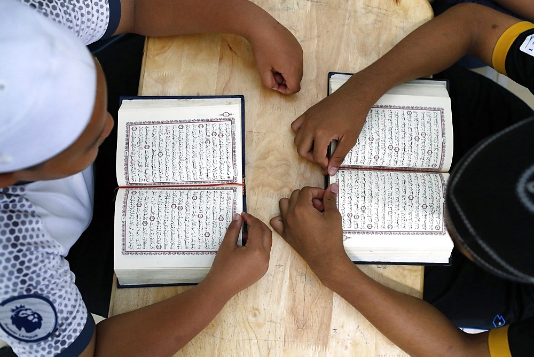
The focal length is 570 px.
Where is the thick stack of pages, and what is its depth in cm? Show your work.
Location: (398, 177)
Opposite edges: (389, 262), (411, 81)
Apparent size = sqrt((411 - 389)^2 + (262 - 81)^2) = 182 px
Real size ≈ 27.0 cm
Distance = focal length * real size / apparent size = 570 * 27.0 / 182 = 84.6 cm
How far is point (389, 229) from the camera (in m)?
0.821
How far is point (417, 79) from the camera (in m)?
0.908
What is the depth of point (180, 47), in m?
0.909
